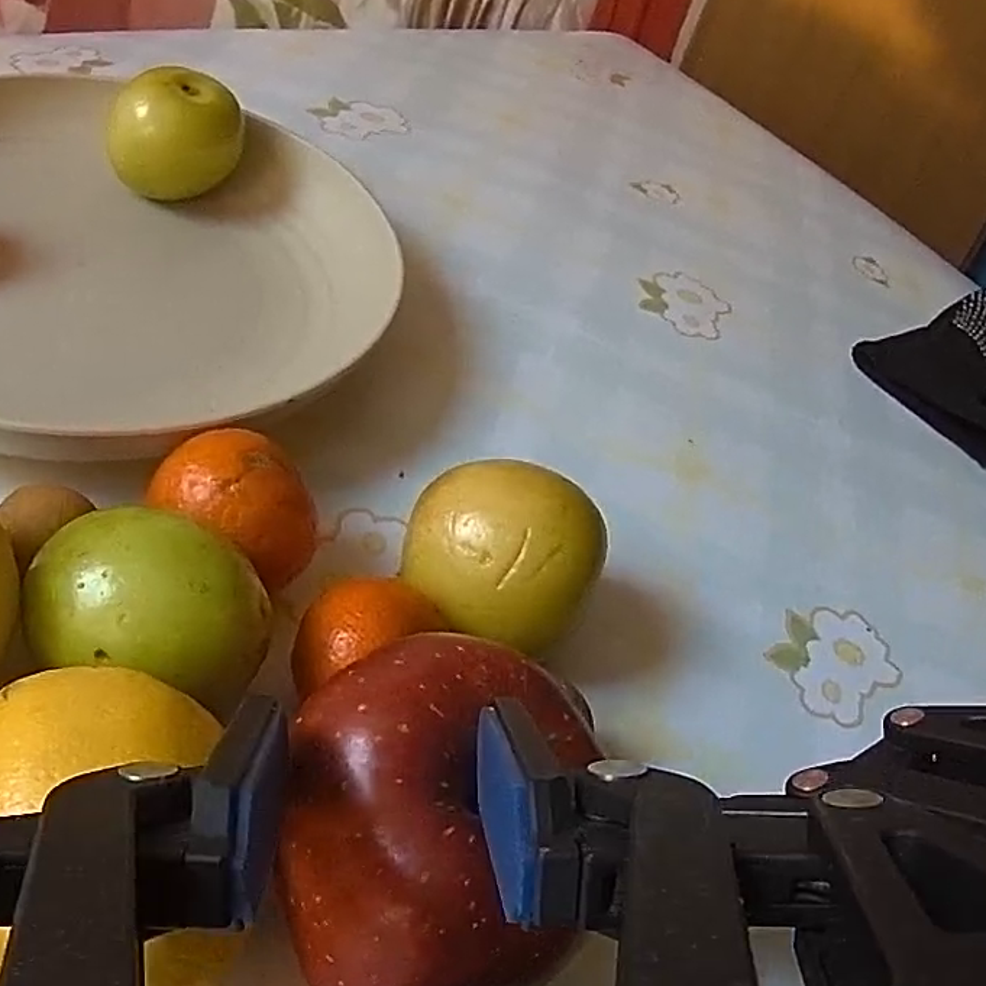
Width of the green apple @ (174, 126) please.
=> Something like 4.7 centimeters.
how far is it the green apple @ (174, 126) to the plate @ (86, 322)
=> Roughly 7.9 centimeters.
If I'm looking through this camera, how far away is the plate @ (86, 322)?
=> About 30.9 centimeters.
